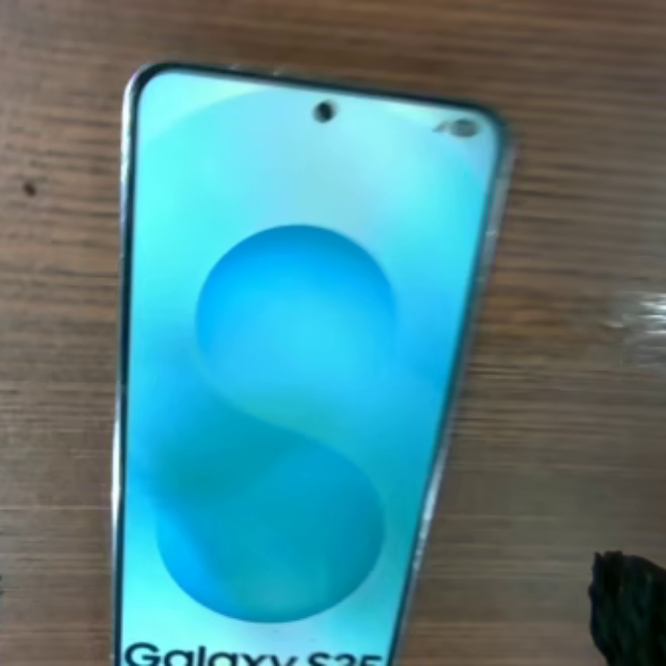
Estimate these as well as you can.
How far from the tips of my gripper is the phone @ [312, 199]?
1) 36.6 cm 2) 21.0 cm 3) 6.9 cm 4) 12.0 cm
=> 3)
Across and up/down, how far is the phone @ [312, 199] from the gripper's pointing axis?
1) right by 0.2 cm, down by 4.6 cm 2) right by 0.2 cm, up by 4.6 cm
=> 2)
